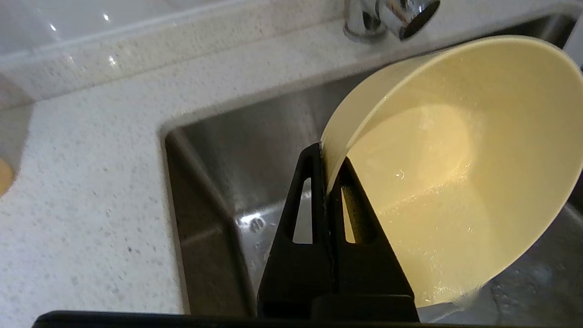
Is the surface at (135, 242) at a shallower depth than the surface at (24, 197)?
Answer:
yes
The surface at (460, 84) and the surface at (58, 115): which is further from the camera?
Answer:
the surface at (58, 115)
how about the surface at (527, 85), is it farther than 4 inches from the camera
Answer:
yes
